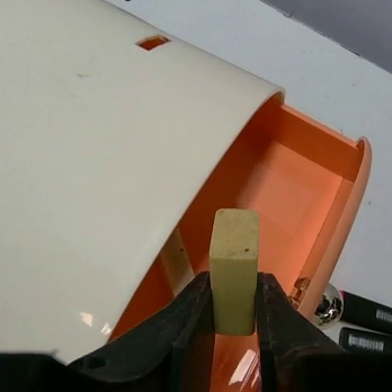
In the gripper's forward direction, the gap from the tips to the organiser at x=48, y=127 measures 4.3 cm.
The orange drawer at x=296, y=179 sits 11.8 cm from the gripper's fingertips.
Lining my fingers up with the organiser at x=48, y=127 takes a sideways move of 6.6 cm left.
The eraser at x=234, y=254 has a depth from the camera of 12.2 cm.
